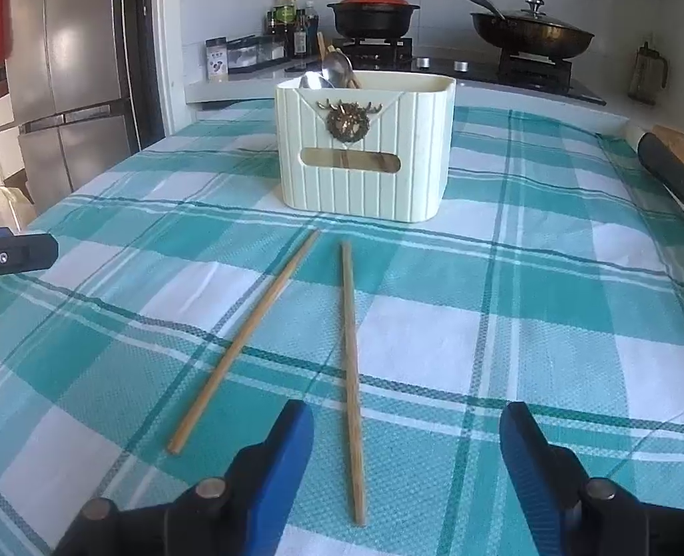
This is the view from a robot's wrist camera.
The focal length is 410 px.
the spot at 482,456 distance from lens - 7.2 in
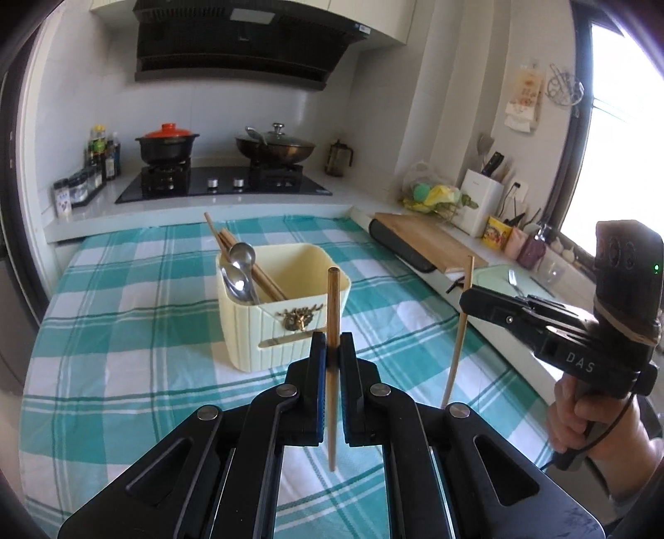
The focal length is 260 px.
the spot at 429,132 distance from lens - 35.9 in
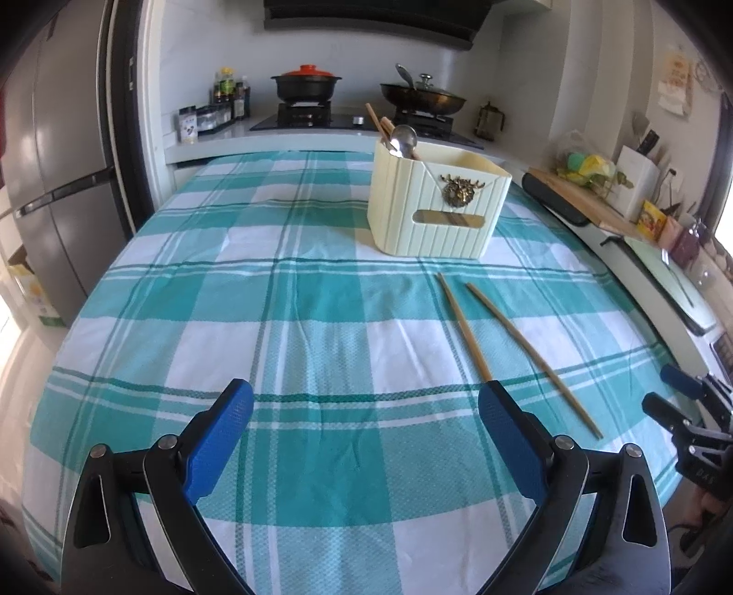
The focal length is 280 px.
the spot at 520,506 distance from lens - 5.6 in
